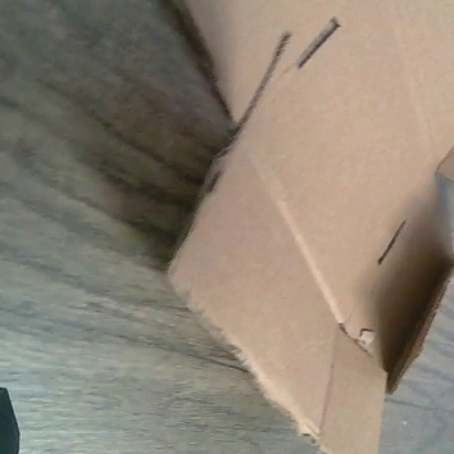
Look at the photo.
**From the tips of the fingers, how far forward along the approach axis is the box at (367, 73) in cm? No need to be exact.**
14

**Which way is the box at (367, 73) from the gripper, left or right?**
right

